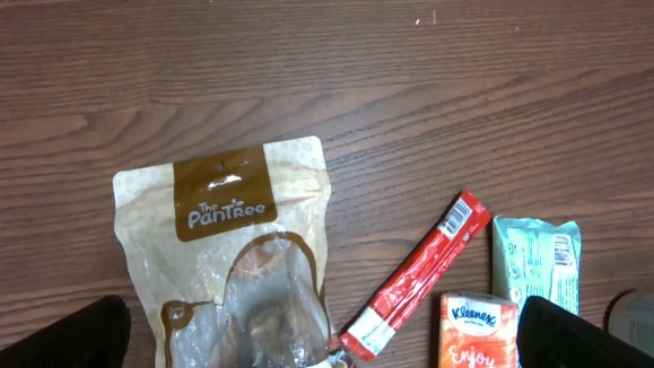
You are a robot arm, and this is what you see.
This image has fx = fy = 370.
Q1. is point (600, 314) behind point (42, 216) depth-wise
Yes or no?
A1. Yes

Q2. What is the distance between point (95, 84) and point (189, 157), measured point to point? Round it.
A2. 9cm

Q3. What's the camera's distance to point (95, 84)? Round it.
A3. 27cm

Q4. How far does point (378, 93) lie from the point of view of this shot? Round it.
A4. 31cm

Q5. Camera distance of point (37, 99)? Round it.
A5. 26cm

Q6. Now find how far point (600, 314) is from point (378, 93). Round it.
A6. 28cm

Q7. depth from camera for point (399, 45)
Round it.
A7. 32cm

